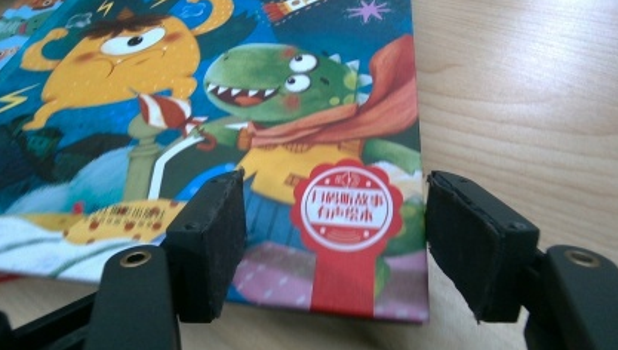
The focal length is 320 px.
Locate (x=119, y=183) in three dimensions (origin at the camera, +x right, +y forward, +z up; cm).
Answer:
(-6.6, 11.2, -0.3)

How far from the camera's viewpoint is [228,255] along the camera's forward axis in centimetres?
7.7

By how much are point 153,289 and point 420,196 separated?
0.235ft

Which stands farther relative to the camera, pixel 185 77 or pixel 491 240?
pixel 185 77

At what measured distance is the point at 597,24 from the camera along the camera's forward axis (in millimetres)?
181

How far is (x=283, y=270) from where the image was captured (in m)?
0.087

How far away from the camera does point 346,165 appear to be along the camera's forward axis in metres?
0.102

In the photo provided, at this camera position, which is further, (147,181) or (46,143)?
(46,143)

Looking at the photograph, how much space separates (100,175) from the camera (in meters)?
0.116

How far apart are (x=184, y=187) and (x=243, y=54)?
81 mm

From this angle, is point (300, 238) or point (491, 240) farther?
point (300, 238)

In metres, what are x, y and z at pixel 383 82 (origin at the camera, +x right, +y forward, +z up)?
(0.031, 0.133, 0.038)

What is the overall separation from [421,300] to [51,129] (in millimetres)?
162

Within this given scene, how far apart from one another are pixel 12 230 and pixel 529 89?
0.741 feet

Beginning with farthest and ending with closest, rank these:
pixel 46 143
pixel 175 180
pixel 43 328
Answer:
1. pixel 46 143
2. pixel 175 180
3. pixel 43 328

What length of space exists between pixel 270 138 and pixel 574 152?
13.3cm

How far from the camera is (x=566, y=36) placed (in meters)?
0.179

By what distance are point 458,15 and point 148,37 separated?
18.5 cm

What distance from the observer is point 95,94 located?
15.3cm

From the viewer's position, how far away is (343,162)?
0.102 metres

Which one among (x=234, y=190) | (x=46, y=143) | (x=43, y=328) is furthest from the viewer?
(x=46, y=143)

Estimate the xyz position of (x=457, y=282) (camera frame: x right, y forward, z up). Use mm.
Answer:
(36, 78, -26)

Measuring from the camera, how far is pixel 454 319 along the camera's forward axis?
0.112 metres
